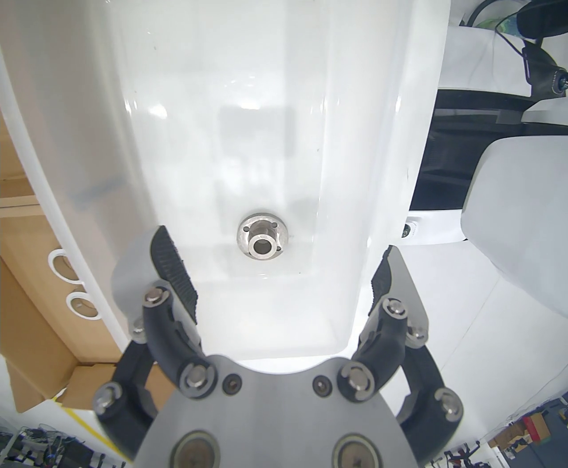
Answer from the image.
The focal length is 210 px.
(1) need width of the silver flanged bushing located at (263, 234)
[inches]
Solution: 2.1in
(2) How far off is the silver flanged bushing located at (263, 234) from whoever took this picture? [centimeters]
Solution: 21.4cm
